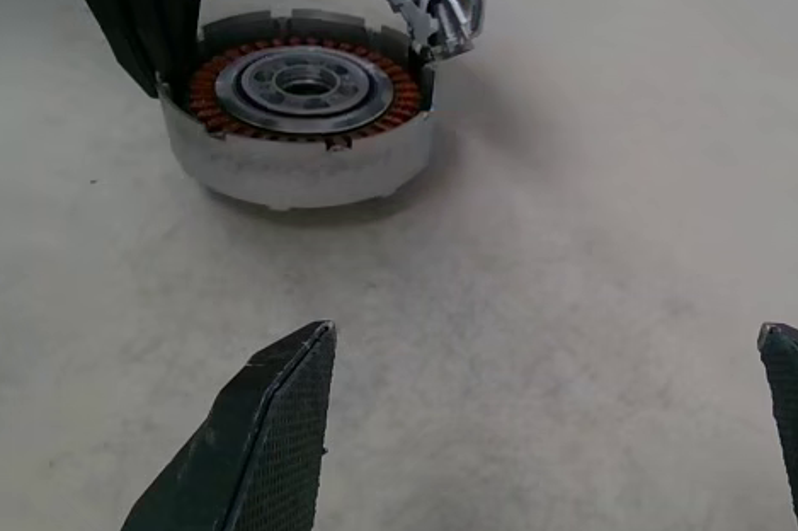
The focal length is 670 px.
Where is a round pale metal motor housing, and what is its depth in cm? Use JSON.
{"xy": [320, 135], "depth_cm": 19.1}
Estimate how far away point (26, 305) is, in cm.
16.6
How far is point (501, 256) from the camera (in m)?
0.20
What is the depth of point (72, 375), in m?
0.15
